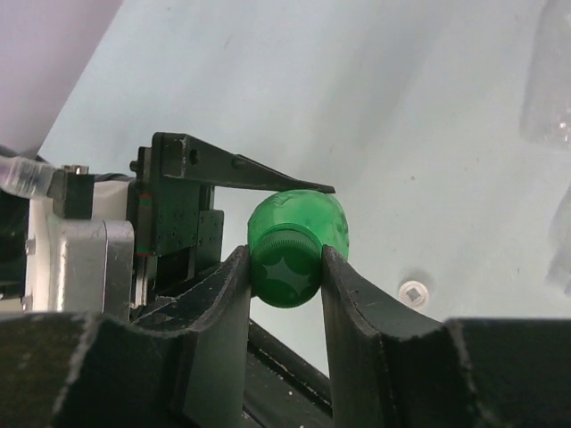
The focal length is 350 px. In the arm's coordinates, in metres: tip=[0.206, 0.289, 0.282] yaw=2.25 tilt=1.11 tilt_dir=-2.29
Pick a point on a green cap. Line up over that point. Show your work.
Green cap: pixel (286, 256)
Going straight down, the gripper lands at: (286, 255)
Offset right in the image: about 0.006 m
Offset up in the image: about -0.001 m
Image right, in the arm's axes = (cos(yaw), sin(yaw)) = (cos(2.25), sin(2.25)) = (-0.628, 0.778)
Image up, in the arm's axes = (-sin(yaw), cos(yaw)) = (-0.778, -0.628)
Move = offset right * image right + offset up * image up = 0.006 * (-0.628, 0.778) + (-0.001) * (-0.778, -0.628) = (-0.003, 0.005) m
Goal = tip + move = (0.206, 0.289) + (-0.003, 0.005) = (0.203, 0.294) m
Distance to move = sqrt((-0.003)^2 + 0.005^2) = 0.006 m
Lined up already (within 0.02 m)? 0.006 < 0.02, so yes
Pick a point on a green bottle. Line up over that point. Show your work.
Green bottle: pixel (292, 225)
Going straight down, the gripper lands at: (286, 255)
Offset right in the image: about 0.004 m
Offset up in the image: about 0.012 m
Image right, in the arm's axes = (cos(yaw), sin(yaw)) = (cos(2.25), sin(2.25)) = (-0.628, 0.778)
Image up, in the arm's axes = (-sin(yaw), cos(yaw)) = (-0.778, -0.628)
Move = offset right * image right + offset up * image up = 0.004 * (-0.628, 0.778) + 0.012 * (-0.778, -0.628) = (-0.012, -0.004) m
Goal = tip + move = (0.206, 0.289) + (-0.012, -0.004) = (0.194, 0.285) m
Distance to move = sqrt((-0.012)^2 + (-0.004)^2) = 0.013 m
Lined up already (within 0.02 m)? 0.013 < 0.02, so yes
